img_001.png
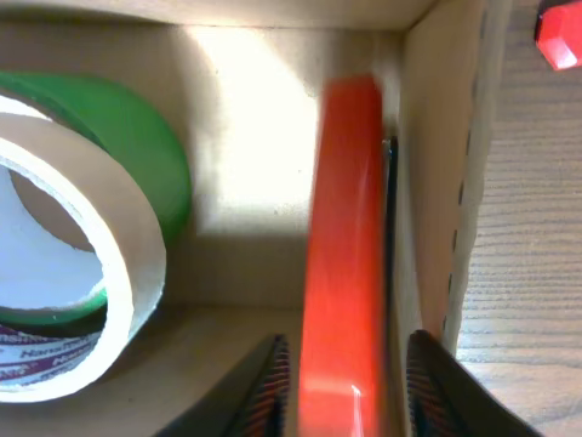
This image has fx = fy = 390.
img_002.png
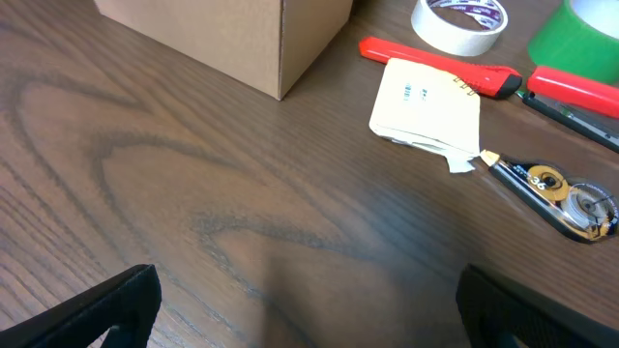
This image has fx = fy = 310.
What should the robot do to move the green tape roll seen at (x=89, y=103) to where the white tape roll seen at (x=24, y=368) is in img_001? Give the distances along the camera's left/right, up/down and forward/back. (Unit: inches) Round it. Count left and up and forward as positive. 1, -3, 0
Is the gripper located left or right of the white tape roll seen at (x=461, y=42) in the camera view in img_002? left
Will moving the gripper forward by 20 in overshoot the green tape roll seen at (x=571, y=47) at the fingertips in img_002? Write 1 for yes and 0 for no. 1
